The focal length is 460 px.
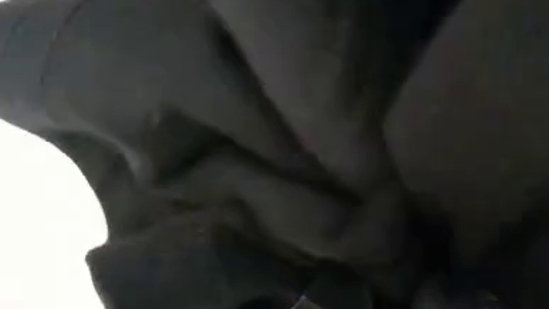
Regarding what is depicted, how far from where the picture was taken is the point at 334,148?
3.77 inches

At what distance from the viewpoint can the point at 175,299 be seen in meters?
0.108

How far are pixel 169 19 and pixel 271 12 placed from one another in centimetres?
2.6

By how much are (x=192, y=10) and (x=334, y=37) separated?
3.4 cm

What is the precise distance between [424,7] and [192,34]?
49mm

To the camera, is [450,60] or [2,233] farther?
[2,233]

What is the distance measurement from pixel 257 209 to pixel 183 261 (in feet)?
0.068

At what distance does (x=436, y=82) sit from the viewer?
0.087 meters

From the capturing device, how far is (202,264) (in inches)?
4.16

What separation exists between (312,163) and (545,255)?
0.054 metres

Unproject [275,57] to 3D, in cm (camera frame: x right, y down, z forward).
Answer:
(0.1, -1.9, 9.4)

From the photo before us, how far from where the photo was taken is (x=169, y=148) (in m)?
0.110

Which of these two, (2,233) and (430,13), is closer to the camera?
(430,13)

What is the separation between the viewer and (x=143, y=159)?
0.110 metres

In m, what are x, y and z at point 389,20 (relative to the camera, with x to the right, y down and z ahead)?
(0.022, -0.026, 0.089)

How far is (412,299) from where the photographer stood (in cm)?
8.5

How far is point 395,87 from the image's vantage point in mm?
92

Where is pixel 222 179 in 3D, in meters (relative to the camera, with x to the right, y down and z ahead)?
(-0.012, 0.006, 0.108)

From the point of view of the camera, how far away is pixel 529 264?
9.1cm
